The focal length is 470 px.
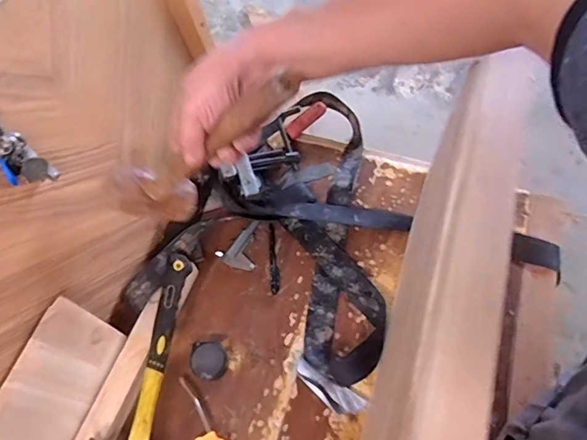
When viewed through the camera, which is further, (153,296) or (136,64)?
(153,296)

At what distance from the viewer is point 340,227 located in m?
0.839

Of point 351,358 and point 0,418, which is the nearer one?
point 0,418

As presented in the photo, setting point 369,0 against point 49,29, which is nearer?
point 369,0

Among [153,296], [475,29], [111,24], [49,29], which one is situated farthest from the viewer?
[153,296]

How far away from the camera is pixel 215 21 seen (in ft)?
7.334

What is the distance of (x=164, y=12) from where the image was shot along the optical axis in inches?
27.11

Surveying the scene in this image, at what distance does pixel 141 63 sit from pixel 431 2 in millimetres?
467

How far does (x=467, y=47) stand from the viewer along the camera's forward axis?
0.350m

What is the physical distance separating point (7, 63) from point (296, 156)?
20.27 inches

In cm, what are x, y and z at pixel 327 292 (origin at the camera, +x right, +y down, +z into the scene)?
(5.7, 12.2, 78.8)

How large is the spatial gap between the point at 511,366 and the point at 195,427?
48.3 cm

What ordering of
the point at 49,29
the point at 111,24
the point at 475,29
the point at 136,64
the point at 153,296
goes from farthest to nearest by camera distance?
the point at 153,296 → the point at 136,64 → the point at 111,24 → the point at 49,29 → the point at 475,29

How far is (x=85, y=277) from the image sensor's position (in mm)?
678

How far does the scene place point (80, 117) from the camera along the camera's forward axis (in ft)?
1.906

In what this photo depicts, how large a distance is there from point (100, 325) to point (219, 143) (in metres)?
0.386

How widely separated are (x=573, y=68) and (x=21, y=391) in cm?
64.1

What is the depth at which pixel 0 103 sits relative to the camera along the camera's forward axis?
474 mm

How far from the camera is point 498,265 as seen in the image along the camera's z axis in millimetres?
326

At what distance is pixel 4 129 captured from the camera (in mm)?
476

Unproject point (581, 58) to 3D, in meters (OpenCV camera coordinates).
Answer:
(0.155, -0.087, 0.253)

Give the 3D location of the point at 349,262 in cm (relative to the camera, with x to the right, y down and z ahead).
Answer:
(9.7, 7.3, 80.2)

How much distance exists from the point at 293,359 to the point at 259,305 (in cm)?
10.6
